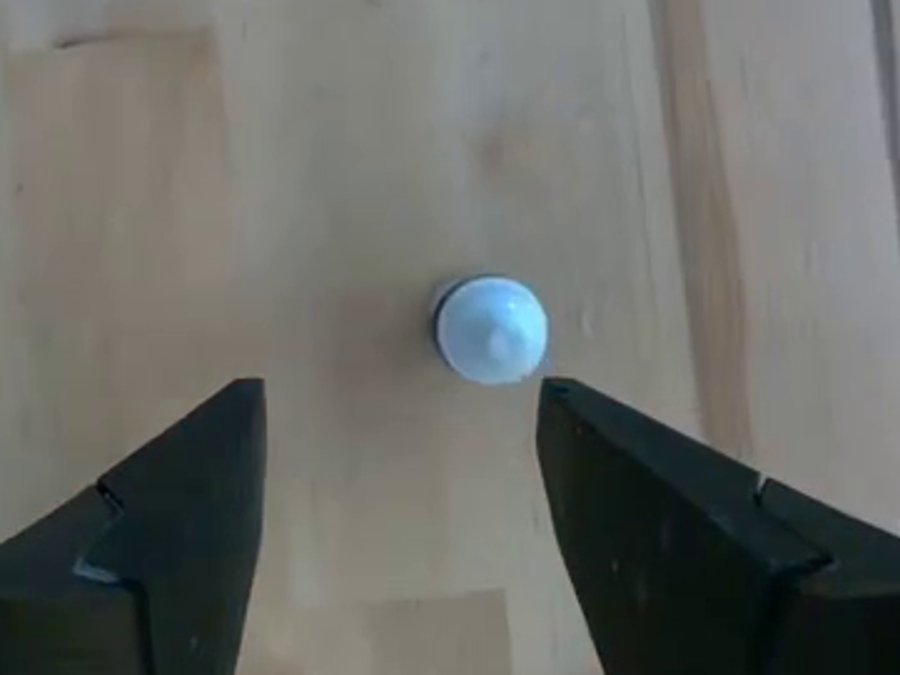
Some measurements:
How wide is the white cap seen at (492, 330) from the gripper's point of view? 19 mm
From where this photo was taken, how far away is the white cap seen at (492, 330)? 132 mm
